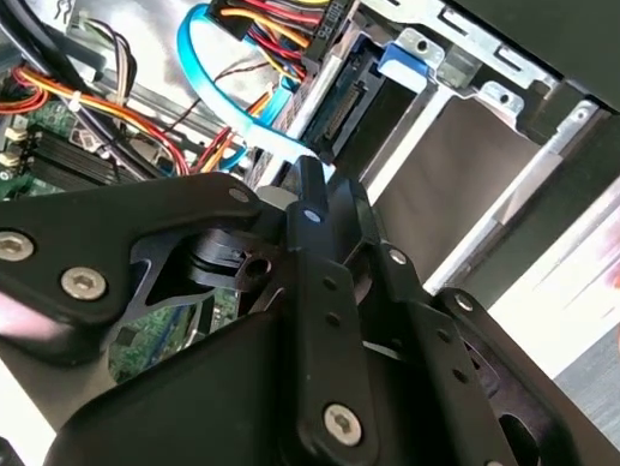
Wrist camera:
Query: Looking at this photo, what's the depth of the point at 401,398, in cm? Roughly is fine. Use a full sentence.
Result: From the viewpoint of this photo, the point at 401,398 is 8 cm away.
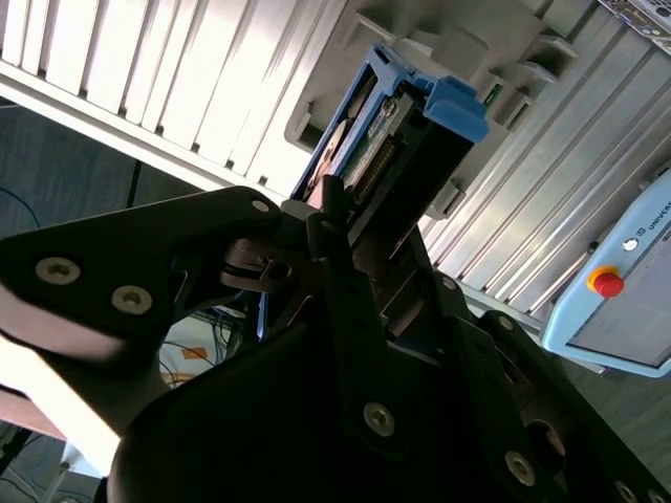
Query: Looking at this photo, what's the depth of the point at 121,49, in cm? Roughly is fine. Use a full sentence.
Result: From the viewpoint of this photo, the point at 121,49 is 40 cm away.
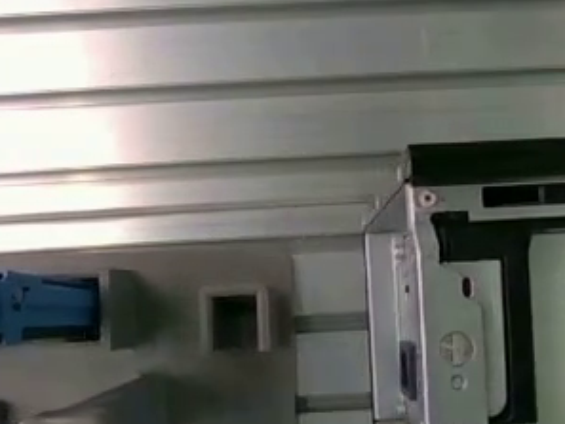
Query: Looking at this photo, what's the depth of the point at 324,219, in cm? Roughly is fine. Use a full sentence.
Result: From the viewpoint of this photo, the point at 324,219 is 38 cm away.
